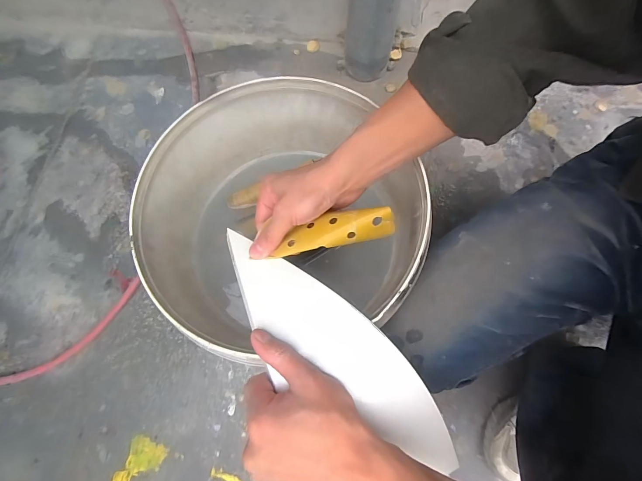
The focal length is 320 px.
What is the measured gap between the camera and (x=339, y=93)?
1.207 feet

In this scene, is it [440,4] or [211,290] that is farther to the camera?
[440,4]

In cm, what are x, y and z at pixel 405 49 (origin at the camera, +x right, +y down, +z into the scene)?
(21.2, -48.2, 81.2)

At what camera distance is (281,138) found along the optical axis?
45.8 centimetres

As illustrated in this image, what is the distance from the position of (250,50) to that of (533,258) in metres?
0.824

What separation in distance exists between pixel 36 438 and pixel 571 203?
3.030 ft

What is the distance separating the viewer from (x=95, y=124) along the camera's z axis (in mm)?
792

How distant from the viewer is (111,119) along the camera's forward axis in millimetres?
799

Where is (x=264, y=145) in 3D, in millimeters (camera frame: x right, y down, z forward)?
(-82, -137, 463)

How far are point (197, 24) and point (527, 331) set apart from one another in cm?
101.2

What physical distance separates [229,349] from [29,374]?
1.971 ft

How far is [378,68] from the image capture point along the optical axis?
75.7 centimetres

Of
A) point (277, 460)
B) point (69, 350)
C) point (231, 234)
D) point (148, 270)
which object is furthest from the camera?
point (69, 350)

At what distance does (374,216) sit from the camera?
0.294 m

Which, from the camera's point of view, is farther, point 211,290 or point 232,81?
point 232,81

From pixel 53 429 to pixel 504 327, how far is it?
780mm

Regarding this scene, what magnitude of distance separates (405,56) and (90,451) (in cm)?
107.5

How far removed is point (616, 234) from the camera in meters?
0.327

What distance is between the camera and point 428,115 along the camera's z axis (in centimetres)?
27.6

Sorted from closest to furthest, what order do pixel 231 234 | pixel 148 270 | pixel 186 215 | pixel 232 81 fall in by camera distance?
pixel 148 270 → pixel 231 234 → pixel 186 215 → pixel 232 81

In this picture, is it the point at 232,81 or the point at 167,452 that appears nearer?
the point at 167,452

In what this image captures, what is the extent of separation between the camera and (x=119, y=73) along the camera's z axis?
0.836 m

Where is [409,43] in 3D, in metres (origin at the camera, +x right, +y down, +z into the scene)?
(0.223, -0.497, 0.811)
